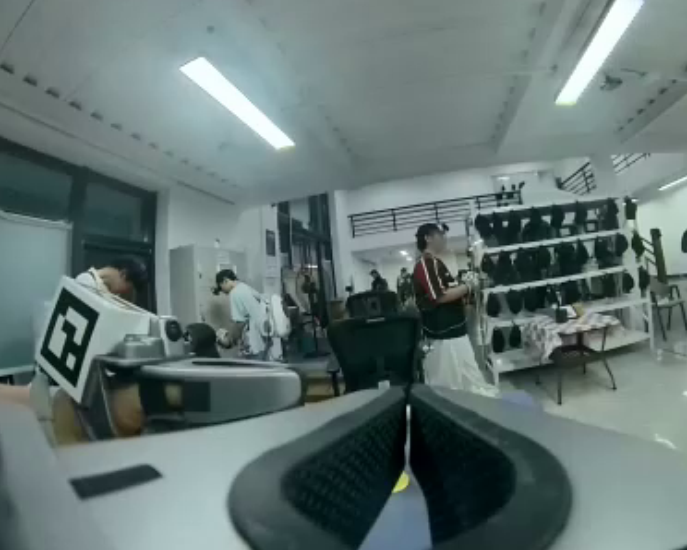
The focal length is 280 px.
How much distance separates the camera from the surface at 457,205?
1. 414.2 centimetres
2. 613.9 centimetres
1. 414.2 centimetres
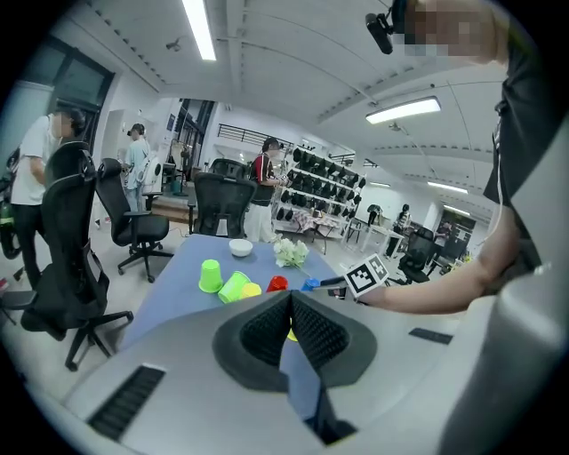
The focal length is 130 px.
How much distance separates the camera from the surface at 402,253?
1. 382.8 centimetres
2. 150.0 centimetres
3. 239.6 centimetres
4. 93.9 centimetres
1. 382.8 centimetres
